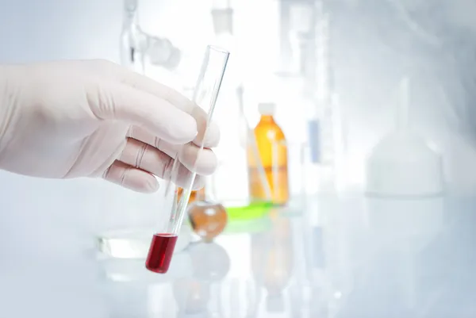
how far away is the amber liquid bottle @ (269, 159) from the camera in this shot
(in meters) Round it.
The amber liquid bottle @ (269, 159) has a depth from the camera of 1.19 m.

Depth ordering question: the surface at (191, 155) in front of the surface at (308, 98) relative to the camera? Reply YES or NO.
YES

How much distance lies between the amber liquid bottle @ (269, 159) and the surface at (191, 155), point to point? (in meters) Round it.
From the amber liquid bottle @ (269, 159) to the surface at (191, 155) it is 0.50 m.

